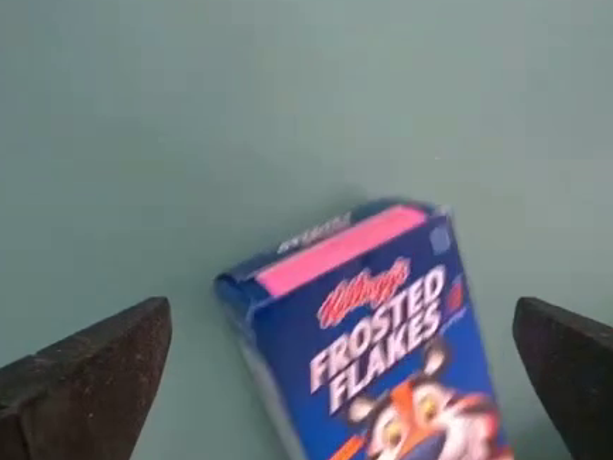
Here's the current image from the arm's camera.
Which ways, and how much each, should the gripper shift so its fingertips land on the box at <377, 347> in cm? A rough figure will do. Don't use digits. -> Right by one centimetre, then down by two centimetres, then forward by two centimetres
